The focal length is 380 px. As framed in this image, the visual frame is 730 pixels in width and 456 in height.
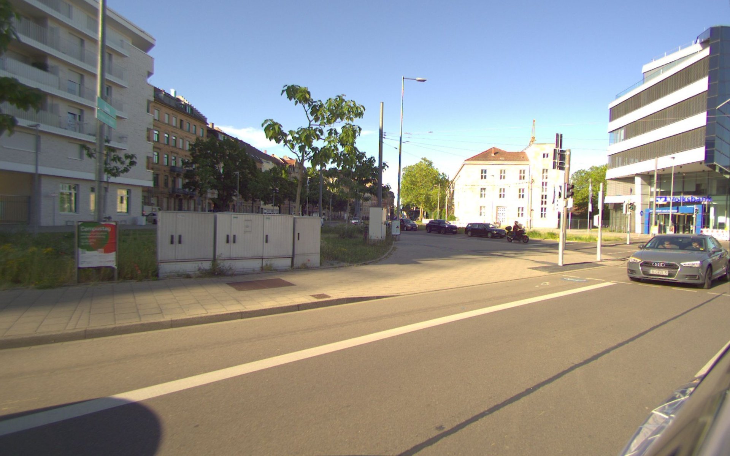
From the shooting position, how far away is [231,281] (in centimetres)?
808

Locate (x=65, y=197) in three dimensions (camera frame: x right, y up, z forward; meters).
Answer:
(-25.11, 2.12, 32.16)

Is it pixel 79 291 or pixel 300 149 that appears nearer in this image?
pixel 79 291

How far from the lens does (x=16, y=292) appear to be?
6385 millimetres

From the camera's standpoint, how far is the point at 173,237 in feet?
27.5

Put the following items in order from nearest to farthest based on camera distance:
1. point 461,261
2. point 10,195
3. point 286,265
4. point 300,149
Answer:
point 286,265, point 300,149, point 461,261, point 10,195

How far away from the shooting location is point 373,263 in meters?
11.5

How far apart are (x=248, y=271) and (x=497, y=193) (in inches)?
2802

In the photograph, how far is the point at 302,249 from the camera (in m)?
10.2

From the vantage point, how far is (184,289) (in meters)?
7.02

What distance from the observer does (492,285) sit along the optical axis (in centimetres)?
947

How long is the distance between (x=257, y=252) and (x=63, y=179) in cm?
2976

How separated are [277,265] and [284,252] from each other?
37 cm

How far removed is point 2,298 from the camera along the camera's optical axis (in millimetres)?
6027

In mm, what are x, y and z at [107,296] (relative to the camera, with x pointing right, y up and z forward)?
(-4230, -1174, 6314)

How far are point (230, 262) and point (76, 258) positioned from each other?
2989 millimetres

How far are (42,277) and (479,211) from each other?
73.3 meters

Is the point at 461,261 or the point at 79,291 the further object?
the point at 461,261

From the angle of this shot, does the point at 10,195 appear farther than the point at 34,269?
Yes

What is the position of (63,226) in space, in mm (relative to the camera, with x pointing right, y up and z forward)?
(-22109, -198, 28153)

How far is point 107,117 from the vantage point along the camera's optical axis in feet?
25.5

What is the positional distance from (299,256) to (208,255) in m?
2.36

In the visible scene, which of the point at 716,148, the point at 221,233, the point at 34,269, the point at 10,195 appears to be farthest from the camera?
the point at 716,148
